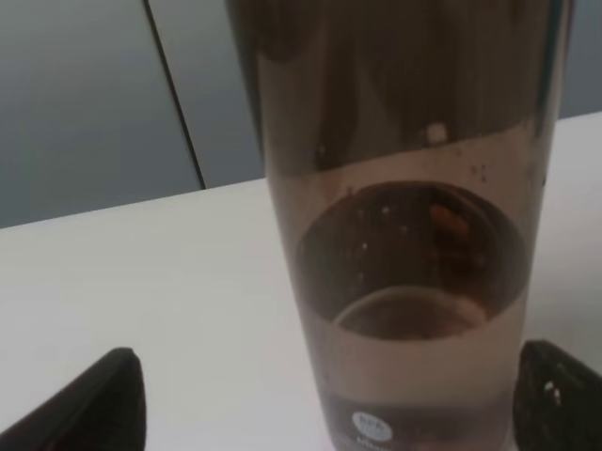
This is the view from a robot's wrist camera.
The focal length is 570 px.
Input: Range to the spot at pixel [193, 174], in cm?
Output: 45.5
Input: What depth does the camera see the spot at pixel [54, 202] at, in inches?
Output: 17.9
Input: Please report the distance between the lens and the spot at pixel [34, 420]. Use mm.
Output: 77
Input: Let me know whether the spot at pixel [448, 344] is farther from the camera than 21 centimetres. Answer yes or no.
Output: No
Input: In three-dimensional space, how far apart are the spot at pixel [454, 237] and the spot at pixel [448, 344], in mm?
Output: 29
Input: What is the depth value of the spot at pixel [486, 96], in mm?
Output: 100
